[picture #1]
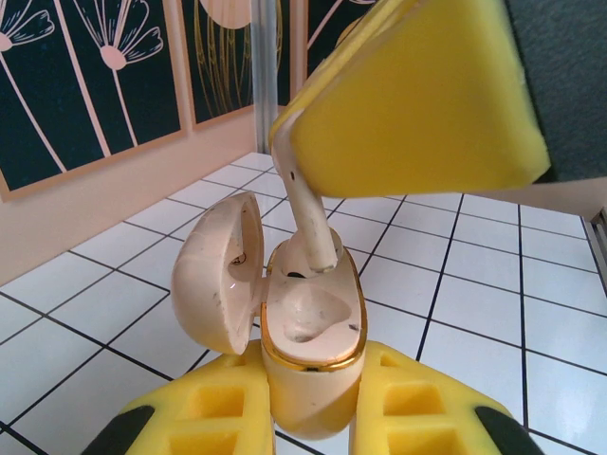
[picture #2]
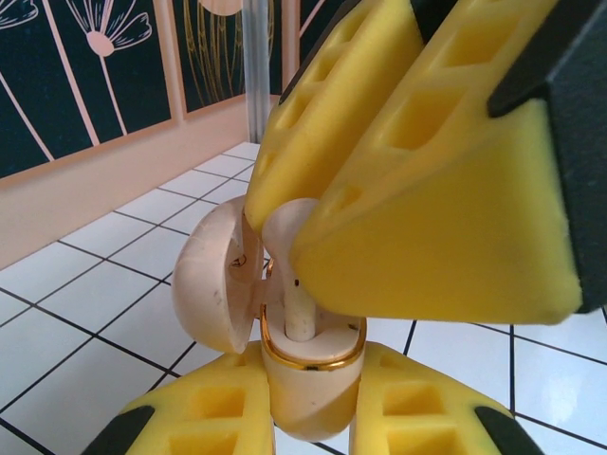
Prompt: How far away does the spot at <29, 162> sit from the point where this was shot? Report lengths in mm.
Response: 481 mm.

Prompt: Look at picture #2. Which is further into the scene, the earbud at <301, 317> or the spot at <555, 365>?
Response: The spot at <555, 365>.

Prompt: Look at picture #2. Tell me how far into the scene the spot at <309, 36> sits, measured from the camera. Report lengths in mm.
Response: 801 mm.

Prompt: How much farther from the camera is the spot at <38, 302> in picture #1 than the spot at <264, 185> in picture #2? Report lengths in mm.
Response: 373 mm.

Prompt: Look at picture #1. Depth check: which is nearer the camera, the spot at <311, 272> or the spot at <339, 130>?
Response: The spot at <339, 130>.

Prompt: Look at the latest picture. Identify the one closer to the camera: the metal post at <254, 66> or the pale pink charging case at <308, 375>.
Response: The pale pink charging case.

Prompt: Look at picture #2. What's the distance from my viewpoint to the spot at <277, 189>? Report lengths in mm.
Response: 77 mm.

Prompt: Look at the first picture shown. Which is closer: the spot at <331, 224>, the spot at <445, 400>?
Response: The spot at <445, 400>.

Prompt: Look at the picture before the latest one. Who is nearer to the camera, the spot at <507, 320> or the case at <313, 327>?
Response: The case at <313, 327>.

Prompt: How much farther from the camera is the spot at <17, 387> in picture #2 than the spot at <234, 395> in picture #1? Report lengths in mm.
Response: 266 mm.

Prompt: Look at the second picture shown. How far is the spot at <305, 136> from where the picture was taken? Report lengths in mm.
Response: 77 mm.

